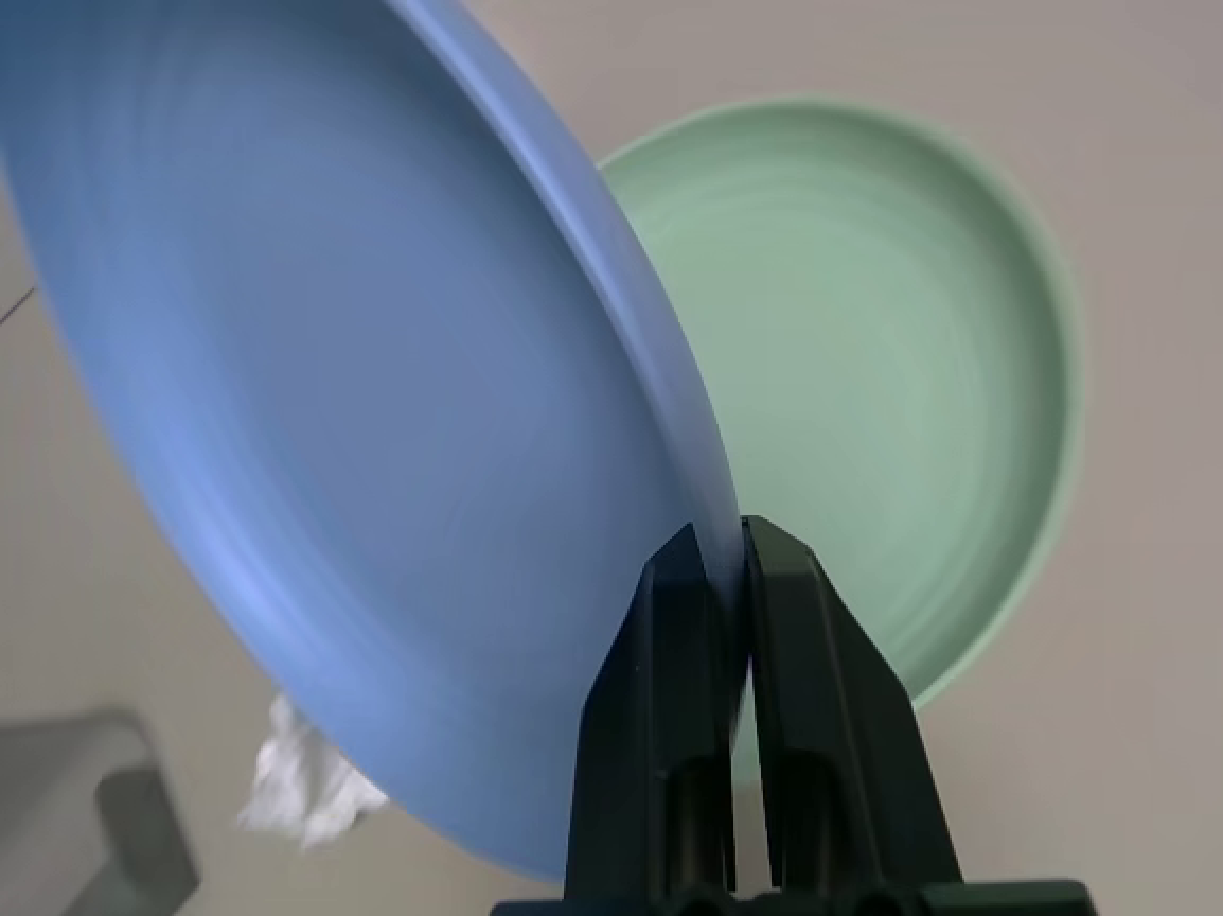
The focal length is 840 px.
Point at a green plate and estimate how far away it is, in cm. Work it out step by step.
Position in the image: (870, 295)
Edge pixels: (784, 101), (996, 623)
Size in the image = sqrt((996 - 784)^2 + (623 - 101)^2) = 563 px
Actual size ≈ 16.4 cm
Distance = focal length * actual size / size in the image = 840 * 16.4 / 563 = 24.5 cm
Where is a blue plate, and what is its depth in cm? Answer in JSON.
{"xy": [374, 338], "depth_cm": 16.1}
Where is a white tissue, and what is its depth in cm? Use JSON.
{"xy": [308, 796], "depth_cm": 28.7}
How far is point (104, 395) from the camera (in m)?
0.18
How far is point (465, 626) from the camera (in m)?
0.18
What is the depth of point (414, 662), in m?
0.20
